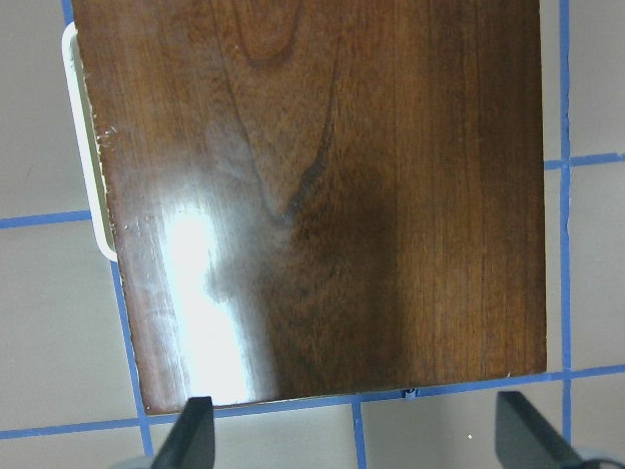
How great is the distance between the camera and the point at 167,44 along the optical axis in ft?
0.854

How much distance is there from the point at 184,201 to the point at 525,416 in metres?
0.211

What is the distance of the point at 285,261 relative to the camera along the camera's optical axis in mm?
282

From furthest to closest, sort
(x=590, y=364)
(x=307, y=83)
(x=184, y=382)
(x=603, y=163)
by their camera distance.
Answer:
1. (x=590, y=364)
2. (x=603, y=163)
3. (x=184, y=382)
4. (x=307, y=83)

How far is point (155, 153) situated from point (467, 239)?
7.54 inches

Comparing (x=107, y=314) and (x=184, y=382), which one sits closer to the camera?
(x=184, y=382)

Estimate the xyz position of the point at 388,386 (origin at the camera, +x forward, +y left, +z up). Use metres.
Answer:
(0.297, -0.048, -0.097)

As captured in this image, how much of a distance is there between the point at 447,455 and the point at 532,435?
0.474 m

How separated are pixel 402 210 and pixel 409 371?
10.3 cm

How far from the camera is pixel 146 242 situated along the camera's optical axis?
27.8 cm

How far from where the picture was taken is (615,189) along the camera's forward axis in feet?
1.601

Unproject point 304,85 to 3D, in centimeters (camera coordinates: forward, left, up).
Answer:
(26.5, 0.4, 8.5)

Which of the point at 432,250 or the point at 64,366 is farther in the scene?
the point at 64,366

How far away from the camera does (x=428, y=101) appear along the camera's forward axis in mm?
268

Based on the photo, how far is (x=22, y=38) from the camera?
0.460 meters

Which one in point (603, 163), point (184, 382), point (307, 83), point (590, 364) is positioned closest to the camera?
point (307, 83)

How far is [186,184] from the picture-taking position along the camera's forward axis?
27.3 cm

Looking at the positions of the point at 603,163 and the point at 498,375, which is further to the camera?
the point at 603,163

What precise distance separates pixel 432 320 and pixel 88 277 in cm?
37.7

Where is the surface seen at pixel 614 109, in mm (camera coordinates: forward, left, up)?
(475, -310, 128)

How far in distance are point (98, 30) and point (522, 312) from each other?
0.982ft

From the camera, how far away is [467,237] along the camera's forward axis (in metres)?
0.281

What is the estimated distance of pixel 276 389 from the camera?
0.295 metres
